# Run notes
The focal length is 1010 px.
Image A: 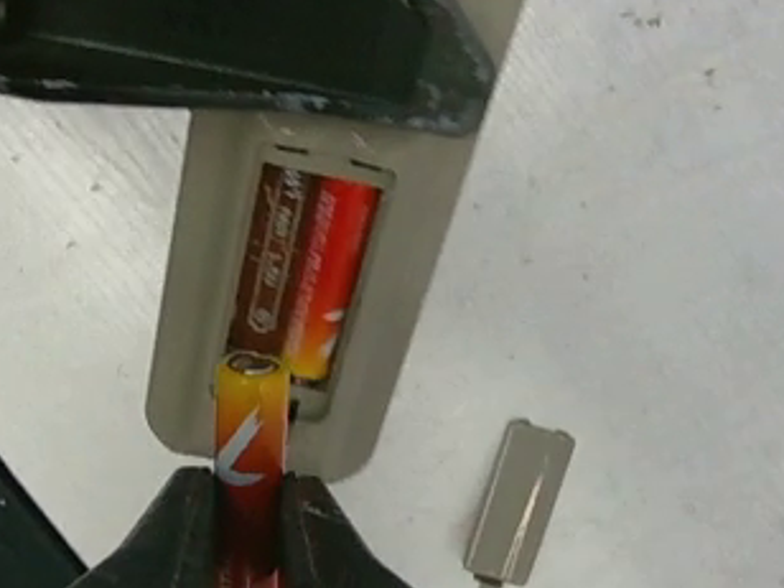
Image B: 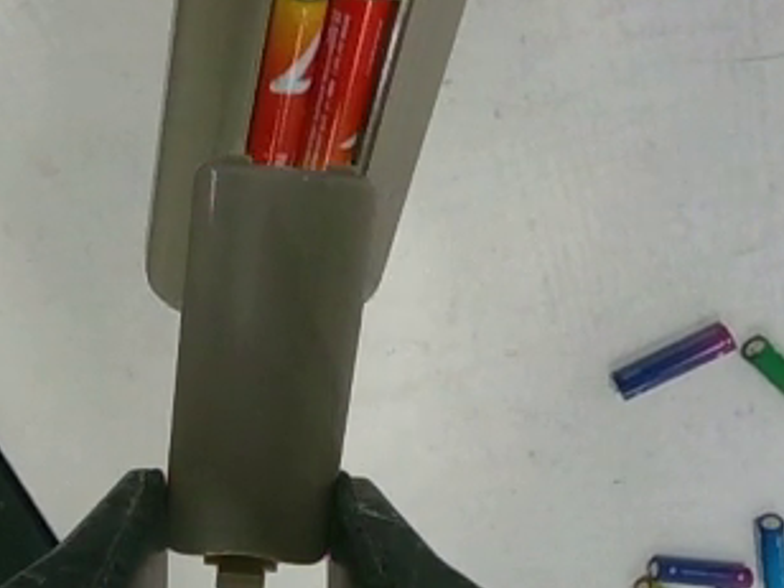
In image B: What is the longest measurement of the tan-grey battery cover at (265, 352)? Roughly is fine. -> Around 53 mm
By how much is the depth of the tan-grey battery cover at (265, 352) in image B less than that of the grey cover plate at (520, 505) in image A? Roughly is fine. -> 214 mm
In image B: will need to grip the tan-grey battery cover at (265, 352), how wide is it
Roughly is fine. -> Around 24 mm
